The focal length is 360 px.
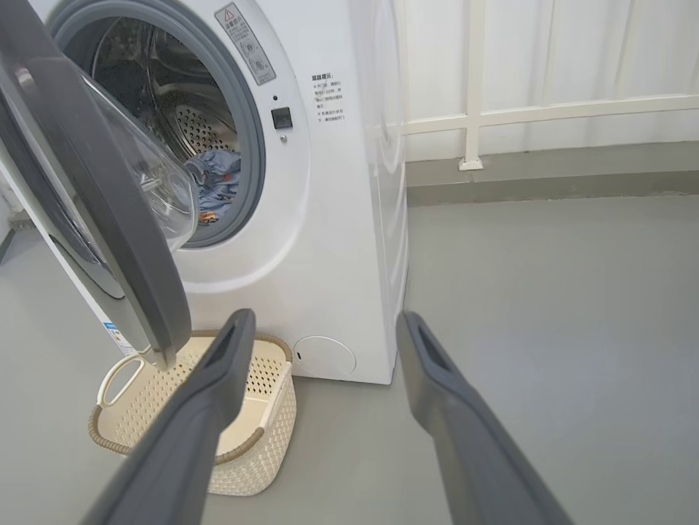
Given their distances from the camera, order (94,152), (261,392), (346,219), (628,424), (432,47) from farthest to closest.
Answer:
(432,47) → (261,392) → (628,424) → (346,219) → (94,152)

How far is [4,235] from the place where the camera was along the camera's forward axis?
1279 millimetres

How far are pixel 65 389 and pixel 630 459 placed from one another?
38.41 inches

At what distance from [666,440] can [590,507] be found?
151 mm

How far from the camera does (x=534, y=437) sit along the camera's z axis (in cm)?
50.1

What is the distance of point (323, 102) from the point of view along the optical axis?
36.5 centimetres

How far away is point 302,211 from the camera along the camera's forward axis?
448 millimetres

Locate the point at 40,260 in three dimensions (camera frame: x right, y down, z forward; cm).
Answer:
(-123.3, -0.7, 129.1)

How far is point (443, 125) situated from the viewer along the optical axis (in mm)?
1096

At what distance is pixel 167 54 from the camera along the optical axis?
64.4 centimetres

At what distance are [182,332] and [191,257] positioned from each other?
294mm

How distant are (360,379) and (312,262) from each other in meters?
0.232

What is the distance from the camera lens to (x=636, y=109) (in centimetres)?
104.8

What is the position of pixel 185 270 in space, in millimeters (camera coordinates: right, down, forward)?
(-265, 14, 555)

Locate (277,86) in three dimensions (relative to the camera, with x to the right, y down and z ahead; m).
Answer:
(-0.078, -0.191, 0.379)

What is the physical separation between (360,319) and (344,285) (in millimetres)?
62

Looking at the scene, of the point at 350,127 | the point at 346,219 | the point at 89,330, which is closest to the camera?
the point at 350,127

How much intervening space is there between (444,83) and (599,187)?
53.3 centimetres

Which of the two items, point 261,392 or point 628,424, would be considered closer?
point 628,424

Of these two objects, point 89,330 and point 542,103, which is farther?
point 542,103

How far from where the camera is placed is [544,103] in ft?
3.540

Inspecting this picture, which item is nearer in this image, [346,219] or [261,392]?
[346,219]

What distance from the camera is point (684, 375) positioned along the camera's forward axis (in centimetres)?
55.2
